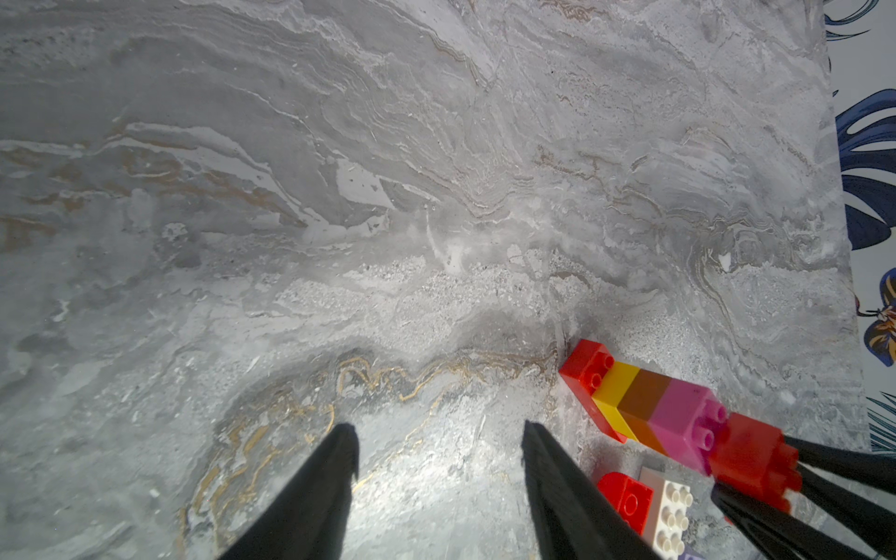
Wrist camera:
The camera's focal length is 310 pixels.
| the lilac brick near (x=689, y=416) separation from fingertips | 15.2 cm. |
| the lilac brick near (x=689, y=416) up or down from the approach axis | Down. |
